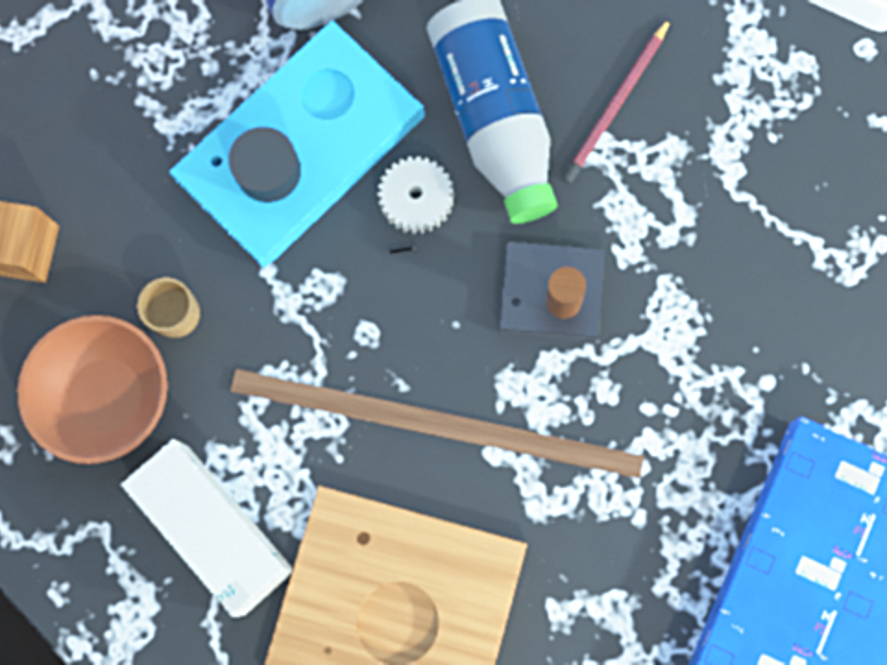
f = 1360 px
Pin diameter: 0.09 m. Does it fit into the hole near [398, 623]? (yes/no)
No.
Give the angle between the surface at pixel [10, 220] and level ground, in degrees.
~0 deg.
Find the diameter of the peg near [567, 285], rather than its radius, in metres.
~0.02 m.
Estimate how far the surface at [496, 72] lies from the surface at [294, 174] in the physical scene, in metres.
~0.14 m.
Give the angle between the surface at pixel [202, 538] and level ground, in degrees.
~0 deg.
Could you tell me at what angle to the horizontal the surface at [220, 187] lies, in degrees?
~0 deg.
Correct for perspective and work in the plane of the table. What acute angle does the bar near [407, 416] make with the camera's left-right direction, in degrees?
~12 deg.
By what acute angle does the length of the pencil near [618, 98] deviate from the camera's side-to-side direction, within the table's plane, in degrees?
~58 deg.
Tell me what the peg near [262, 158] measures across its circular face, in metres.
~0.04 m.
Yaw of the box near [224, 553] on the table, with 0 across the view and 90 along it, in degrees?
~48 deg.
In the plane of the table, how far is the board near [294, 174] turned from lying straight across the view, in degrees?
~45 deg.
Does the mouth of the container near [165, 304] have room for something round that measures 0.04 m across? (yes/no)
No.
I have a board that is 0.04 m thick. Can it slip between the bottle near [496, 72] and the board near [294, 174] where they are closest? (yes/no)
No.
